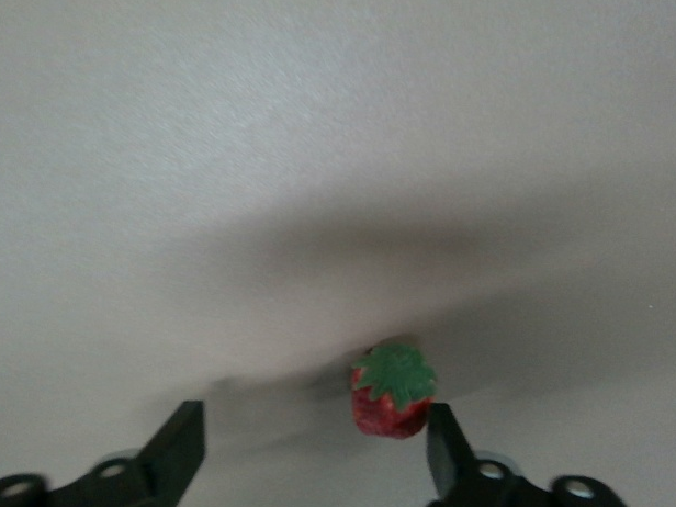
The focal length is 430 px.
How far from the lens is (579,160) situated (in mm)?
154

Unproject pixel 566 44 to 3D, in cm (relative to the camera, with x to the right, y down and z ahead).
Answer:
(8.0, -7.3, 14.7)

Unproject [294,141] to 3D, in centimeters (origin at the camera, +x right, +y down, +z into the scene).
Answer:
(-1.5, -4.0, 15.2)

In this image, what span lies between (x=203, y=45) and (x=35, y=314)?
4.70 inches

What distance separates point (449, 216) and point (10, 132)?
0.528ft

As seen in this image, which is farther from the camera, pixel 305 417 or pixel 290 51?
pixel 305 417

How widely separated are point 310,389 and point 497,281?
8.4cm

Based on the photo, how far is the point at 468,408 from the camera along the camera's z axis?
0.560 feet

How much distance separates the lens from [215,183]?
6.10 inches

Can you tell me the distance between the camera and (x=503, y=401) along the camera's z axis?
17.0 cm

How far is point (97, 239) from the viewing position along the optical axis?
0.158 meters

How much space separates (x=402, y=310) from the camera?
0.163 meters

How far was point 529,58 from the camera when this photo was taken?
0.485 feet

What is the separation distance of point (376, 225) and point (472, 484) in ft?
0.291

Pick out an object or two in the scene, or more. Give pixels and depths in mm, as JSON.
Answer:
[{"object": "strawberry", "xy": [393, 389], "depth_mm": 146}]

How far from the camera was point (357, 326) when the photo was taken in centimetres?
16.4

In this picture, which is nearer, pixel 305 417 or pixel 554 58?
pixel 554 58
